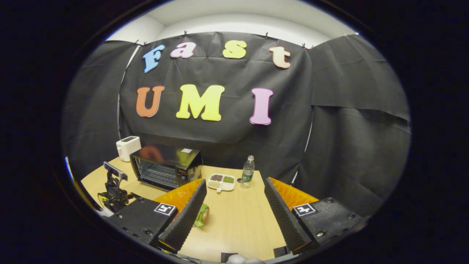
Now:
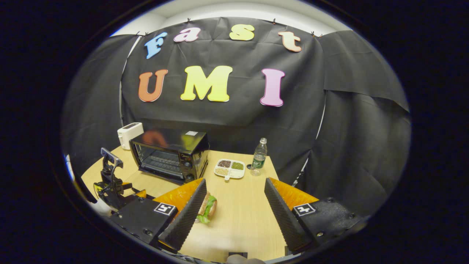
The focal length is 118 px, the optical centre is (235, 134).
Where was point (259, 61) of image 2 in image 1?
[249, 80]
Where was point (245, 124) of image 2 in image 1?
[235, 141]
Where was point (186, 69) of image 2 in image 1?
[181, 87]
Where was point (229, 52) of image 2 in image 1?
[222, 71]
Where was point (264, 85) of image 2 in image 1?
[253, 105]
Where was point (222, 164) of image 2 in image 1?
[214, 178]
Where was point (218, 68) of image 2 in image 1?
[211, 87]
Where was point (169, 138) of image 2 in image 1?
[166, 154]
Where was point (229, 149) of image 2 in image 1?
[220, 164]
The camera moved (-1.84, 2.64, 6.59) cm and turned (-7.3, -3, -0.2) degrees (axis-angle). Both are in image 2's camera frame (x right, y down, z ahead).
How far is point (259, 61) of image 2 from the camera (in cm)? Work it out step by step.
Match in image 1: (249, 80)
Lens distortion: too large to triangulate
Depth by eye ≈ 64.5 cm
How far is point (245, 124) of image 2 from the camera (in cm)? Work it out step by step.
Match in image 1: (235, 141)
Lens distortion: small
Without the rotation = (235, 141) rotated by (7.3, 3, 0.2) degrees = (241, 126)
Disparity in x = 241 - 245 = -4 px, too small to triangulate
Depth by eye ≈ 79.4 cm
